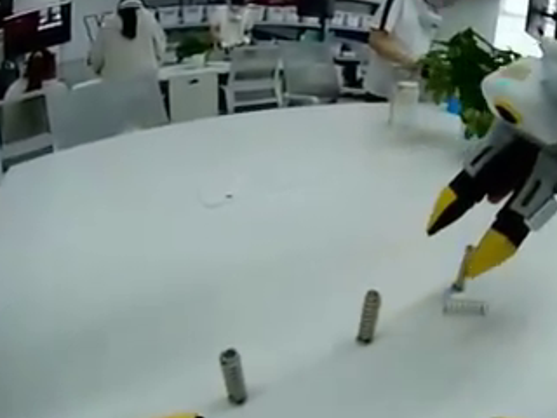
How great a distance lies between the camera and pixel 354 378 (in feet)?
0.944

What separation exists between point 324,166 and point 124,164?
1.485ft

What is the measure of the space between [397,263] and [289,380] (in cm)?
22.0

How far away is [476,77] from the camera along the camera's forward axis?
0.728 m

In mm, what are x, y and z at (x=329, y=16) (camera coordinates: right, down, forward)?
(495, -2276, 3899)

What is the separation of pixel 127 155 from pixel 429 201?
69.5 centimetres

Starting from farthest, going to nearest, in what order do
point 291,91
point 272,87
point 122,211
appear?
1. point 272,87
2. point 291,91
3. point 122,211

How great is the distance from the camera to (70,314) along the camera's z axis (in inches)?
14.36

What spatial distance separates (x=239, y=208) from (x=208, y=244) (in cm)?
11.0

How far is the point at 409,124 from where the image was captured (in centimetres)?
106.2

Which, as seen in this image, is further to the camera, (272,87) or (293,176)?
(272,87)

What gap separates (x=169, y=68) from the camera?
126.79 inches

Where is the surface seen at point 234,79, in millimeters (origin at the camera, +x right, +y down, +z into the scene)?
(-405, -1092, 2980)

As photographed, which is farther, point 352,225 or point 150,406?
point 352,225

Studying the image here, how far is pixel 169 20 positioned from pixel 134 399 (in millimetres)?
5729

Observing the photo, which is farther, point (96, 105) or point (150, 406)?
point (96, 105)

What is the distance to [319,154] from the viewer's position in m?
0.821

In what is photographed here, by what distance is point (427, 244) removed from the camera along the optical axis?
1.575 ft

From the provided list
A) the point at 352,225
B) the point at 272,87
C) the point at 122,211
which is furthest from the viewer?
the point at 272,87

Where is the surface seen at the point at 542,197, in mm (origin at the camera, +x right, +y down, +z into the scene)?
(200, -14, 231)

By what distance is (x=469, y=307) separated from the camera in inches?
13.90

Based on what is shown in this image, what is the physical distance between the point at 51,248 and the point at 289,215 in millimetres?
381

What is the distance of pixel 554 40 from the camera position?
193 mm
